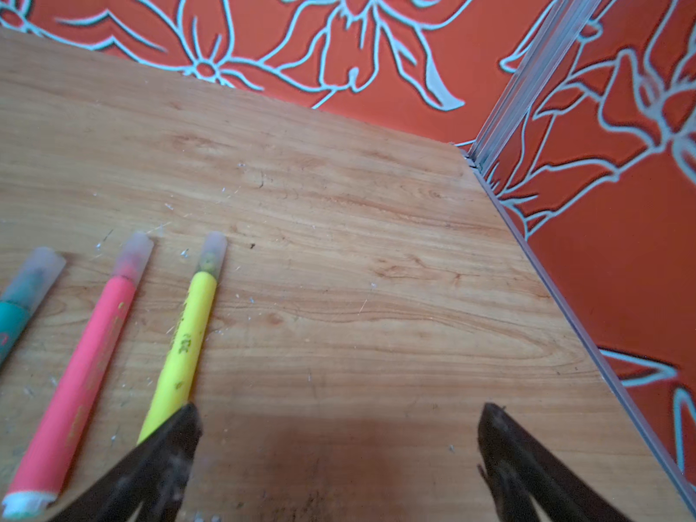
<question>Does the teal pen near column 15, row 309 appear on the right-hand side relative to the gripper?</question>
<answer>No.</answer>
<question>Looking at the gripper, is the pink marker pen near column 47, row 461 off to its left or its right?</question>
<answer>Left.</answer>
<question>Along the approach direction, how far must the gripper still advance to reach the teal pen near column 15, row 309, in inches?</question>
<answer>Roughly 2.3 in.</answer>
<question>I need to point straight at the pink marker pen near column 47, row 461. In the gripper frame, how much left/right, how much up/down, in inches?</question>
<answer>4.4 in to the left and 1.2 in down.</answer>
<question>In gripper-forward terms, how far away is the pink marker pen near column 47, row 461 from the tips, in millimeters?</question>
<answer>Roughly 6 mm.</answer>
